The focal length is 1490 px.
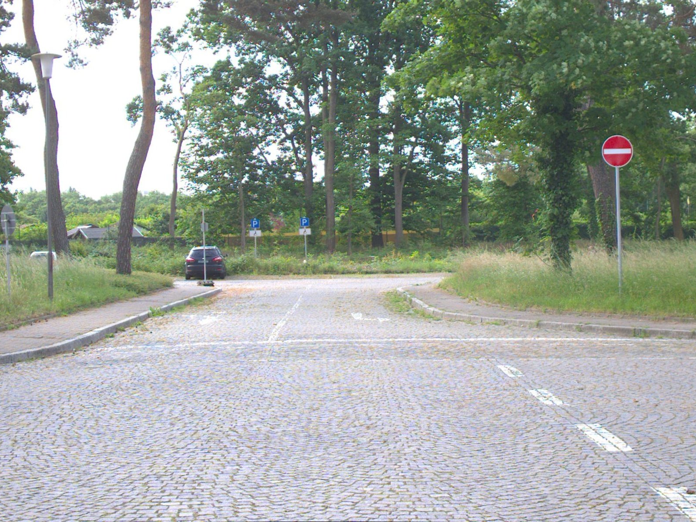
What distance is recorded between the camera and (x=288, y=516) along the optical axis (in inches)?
319

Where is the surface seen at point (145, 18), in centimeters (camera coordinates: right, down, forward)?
(-764, -908, 5592)

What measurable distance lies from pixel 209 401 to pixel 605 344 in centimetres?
950

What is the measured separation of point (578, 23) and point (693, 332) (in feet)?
27.5

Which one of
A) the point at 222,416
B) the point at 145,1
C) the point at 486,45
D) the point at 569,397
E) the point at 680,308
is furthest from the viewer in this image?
the point at 145,1

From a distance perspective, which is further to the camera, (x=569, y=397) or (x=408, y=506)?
(x=569, y=397)

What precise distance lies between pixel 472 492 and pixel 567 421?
357cm

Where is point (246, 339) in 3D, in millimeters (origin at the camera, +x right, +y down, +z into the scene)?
(-1634, 1257, 24002)

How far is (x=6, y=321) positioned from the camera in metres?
26.2

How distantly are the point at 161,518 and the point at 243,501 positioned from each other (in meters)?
0.70

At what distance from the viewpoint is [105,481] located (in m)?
9.37

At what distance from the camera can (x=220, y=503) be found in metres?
8.56

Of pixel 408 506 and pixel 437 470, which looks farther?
pixel 437 470

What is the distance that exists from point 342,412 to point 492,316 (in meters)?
16.6

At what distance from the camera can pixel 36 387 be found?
15.9 meters

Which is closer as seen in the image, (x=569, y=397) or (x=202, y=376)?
(x=569, y=397)

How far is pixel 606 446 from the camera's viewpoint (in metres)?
10.8

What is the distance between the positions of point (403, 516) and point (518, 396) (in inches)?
257

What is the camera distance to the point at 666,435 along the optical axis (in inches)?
454

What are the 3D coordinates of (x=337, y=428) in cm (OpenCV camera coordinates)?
(-8, 134, 1196)

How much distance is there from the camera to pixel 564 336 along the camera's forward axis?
2411cm

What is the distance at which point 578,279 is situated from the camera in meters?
30.9

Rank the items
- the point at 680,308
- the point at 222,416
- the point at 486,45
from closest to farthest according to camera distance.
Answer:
the point at 222,416 → the point at 680,308 → the point at 486,45
